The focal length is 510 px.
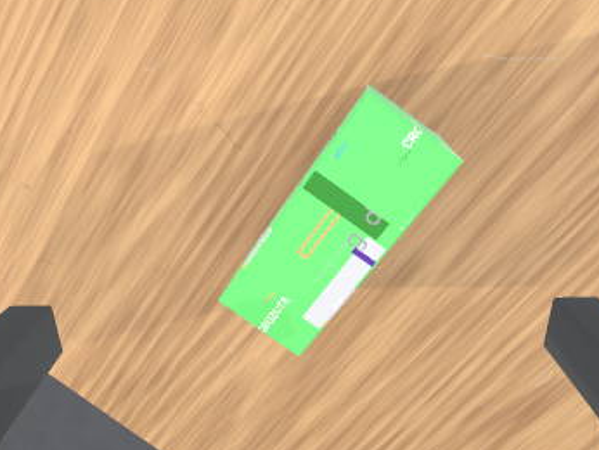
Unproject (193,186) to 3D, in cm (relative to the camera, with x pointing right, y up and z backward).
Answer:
(-4.1, 1.5, -19.3)

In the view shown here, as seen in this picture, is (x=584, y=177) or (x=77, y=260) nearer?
(x=584, y=177)

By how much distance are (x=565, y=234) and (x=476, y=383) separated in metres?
0.067

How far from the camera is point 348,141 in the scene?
0.130m

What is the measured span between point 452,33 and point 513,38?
0.73 inches

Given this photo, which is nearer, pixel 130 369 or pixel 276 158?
pixel 276 158

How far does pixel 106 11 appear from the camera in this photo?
0.178m

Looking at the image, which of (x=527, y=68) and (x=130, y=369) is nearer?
(x=527, y=68)

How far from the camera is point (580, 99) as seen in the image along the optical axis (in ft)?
0.546

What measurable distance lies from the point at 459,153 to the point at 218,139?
3.35 inches

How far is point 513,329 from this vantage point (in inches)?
7.58

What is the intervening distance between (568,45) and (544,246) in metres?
0.066

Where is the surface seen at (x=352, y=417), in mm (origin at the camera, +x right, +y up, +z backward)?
(22, -82, -214)

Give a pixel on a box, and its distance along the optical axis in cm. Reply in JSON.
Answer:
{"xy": [340, 220], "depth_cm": 13.6}

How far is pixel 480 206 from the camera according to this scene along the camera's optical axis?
181mm

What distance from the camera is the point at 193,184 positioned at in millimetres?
193

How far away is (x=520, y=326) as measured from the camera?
19.2cm

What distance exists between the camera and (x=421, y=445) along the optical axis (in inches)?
8.39
